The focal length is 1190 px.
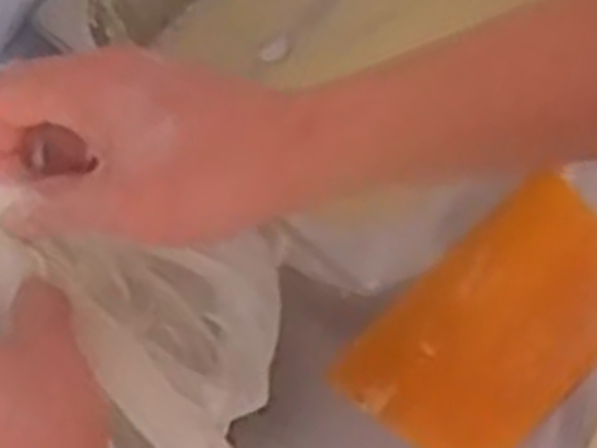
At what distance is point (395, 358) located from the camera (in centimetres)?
72.1

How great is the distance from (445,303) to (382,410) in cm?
7.4

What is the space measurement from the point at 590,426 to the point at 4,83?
0.405 meters

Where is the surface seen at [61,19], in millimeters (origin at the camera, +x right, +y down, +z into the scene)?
(-140, -122, 717)

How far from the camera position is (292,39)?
80.6 cm

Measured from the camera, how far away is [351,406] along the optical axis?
2.353ft

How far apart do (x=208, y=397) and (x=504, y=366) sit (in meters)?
0.230

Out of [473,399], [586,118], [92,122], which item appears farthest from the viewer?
[473,399]

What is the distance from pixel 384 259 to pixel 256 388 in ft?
0.313

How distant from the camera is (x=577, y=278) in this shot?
712 millimetres

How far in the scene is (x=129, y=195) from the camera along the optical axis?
17.71 inches

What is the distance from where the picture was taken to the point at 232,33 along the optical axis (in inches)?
31.59

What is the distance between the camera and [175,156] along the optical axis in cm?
44.5

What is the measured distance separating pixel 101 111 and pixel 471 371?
34.0 cm

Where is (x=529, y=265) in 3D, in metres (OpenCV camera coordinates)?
(0.140, 0.025, 0.717)

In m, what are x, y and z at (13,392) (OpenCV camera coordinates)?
(-0.098, 0.058, 0.426)

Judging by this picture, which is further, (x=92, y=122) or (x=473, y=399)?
(x=473, y=399)

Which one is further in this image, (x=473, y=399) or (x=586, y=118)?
(x=473, y=399)

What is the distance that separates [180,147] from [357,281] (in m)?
0.218

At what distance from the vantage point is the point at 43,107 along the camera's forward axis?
0.469 m

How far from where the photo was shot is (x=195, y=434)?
0.529 metres

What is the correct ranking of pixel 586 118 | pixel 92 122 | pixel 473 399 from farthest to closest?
1. pixel 473 399
2. pixel 92 122
3. pixel 586 118
